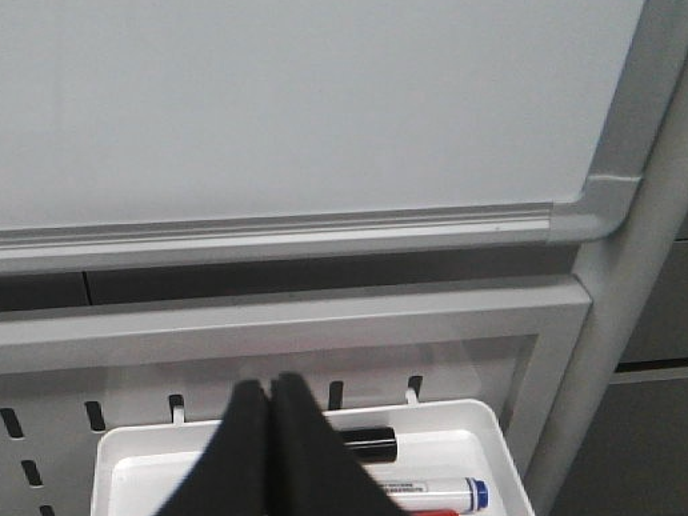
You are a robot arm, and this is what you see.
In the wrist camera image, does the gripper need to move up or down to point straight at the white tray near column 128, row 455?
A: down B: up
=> A: down
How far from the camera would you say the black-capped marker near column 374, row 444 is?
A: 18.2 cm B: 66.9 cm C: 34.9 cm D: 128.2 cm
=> C: 34.9 cm
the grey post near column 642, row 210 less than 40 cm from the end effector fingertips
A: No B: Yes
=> B: Yes
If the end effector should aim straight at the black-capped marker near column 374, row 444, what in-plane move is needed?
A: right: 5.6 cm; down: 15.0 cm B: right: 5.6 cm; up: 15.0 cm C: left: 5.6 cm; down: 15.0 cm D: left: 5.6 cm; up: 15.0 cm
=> A: right: 5.6 cm; down: 15.0 cm
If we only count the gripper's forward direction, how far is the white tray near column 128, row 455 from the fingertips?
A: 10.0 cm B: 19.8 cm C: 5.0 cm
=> B: 19.8 cm
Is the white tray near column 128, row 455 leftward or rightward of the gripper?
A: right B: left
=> B: left
